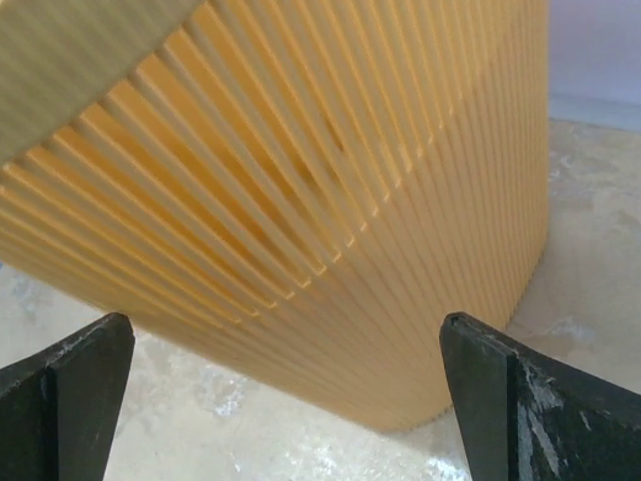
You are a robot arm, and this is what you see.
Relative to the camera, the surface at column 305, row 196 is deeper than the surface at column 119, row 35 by 4.7cm.
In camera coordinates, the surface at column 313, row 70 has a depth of 11.9cm.
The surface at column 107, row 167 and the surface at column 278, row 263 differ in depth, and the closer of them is the surface at column 107, row 167.
